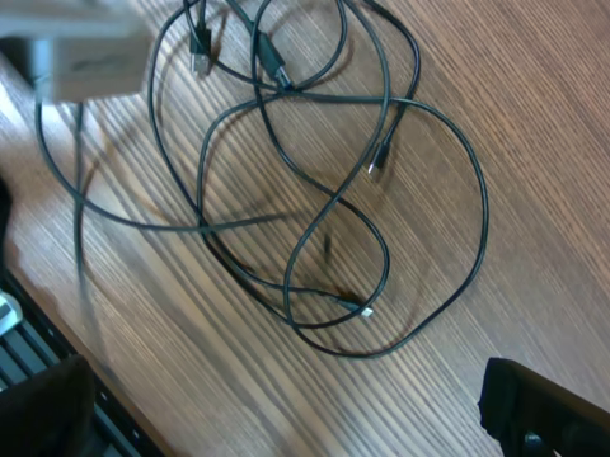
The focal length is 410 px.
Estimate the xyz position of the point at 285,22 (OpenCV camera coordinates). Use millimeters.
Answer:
(-14, -143, 283)

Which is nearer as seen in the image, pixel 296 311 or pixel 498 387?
pixel 498 387

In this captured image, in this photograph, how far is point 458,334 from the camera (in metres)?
0.305

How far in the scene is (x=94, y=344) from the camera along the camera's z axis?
12.93 inches

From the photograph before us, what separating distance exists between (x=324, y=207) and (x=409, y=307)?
0.097m

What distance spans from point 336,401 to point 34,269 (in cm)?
26.2

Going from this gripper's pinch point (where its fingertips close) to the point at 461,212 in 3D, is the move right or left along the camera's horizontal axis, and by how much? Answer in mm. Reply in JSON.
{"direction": "right", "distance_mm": 113}

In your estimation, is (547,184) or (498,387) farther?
(547,184)

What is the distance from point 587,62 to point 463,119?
0.086 metres

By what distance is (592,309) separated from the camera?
0.972 ft

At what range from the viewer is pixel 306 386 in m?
0.319

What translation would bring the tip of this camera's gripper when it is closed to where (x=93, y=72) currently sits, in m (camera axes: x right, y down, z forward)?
(-0.067, -0.086, 0.039)

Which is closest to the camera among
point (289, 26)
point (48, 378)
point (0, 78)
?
point (48, 378)

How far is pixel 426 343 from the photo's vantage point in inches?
12.12

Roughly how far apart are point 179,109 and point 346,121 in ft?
0.396

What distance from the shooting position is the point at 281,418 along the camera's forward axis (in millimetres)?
325

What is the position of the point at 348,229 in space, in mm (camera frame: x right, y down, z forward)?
(31, 0, 300)

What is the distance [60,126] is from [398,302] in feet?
0.939

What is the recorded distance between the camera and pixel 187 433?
1.093ft

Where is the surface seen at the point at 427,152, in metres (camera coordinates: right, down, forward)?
(0.085, -0.053, 0.289)

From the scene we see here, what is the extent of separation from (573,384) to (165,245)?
31.9 cm

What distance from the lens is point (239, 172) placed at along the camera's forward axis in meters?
0.300

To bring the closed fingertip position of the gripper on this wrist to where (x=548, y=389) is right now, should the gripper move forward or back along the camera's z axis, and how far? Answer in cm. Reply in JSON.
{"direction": "back", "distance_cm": 1.7}

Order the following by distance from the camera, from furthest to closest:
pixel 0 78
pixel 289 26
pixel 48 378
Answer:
1. pixel 0 78
2. pixel 289 26
3. pixel 48 378

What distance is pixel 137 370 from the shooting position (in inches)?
12.93

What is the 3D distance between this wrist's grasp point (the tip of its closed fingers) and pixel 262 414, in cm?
25.9

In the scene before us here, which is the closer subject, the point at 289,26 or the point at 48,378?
the point at 48,378
